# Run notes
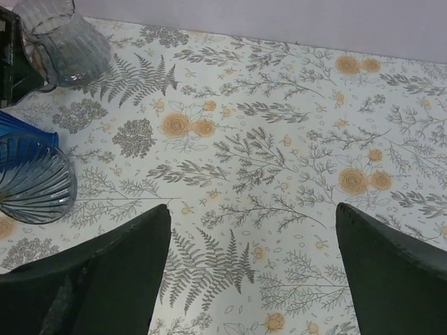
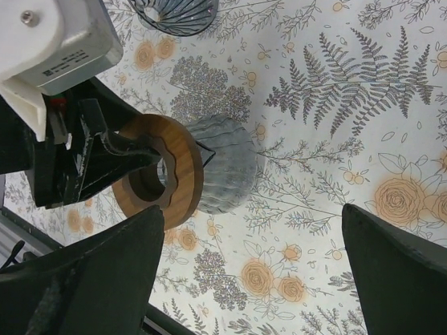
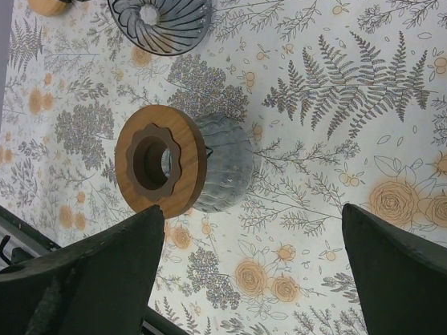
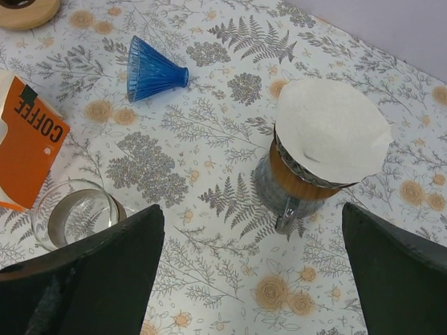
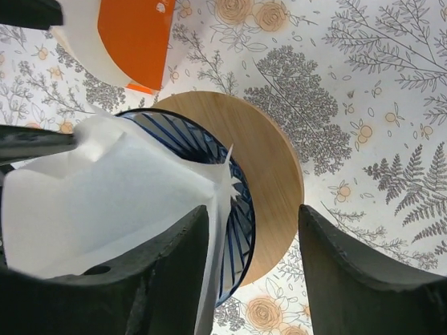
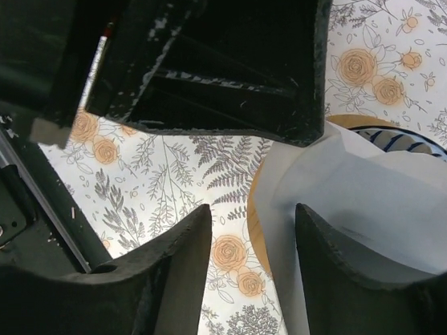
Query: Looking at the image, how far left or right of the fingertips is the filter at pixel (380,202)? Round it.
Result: 6 cm right.
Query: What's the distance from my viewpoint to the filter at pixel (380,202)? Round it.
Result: About 13 cm.
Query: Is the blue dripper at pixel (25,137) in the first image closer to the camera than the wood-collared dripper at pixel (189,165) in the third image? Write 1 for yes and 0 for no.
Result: 0
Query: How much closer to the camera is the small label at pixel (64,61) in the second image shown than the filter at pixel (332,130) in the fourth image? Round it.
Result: 17 cm.
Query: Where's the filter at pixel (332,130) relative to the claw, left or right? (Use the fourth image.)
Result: Right.
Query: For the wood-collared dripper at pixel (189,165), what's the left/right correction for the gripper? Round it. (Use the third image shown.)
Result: 5 cm left.
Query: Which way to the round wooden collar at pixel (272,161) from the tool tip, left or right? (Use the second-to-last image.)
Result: Right.
